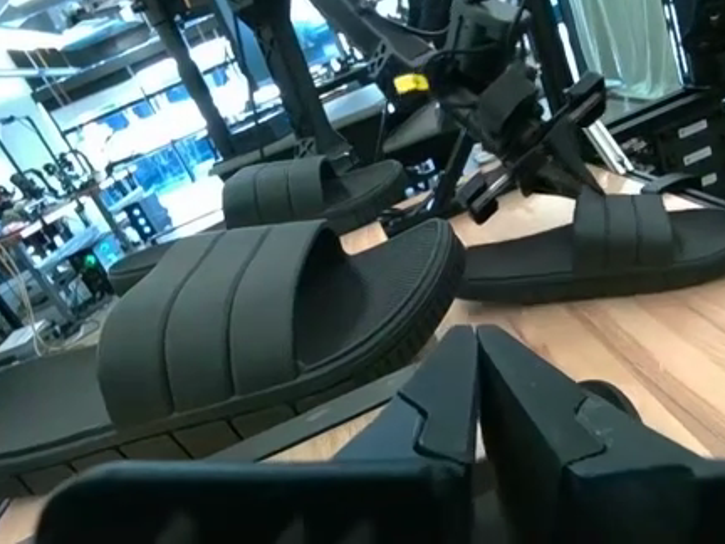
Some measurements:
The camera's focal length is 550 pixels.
How wide is the strap at (625, 240) from the gripper's point of view?

7.6 cm

What distance is the strap at (625, 240) from the camera at?

44.2 cm

